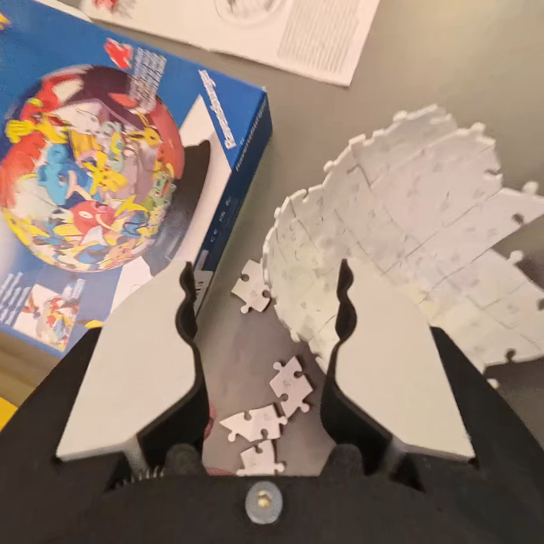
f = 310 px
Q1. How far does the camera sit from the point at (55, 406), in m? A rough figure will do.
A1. roughly 0.07 metres

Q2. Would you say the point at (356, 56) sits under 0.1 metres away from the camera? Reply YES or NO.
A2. NO

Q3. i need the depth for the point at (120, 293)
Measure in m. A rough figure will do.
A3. roughly 0.18 metres

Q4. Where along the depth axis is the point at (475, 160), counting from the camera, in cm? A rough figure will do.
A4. roughly 15 centimetres

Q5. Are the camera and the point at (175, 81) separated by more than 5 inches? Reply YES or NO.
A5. YES

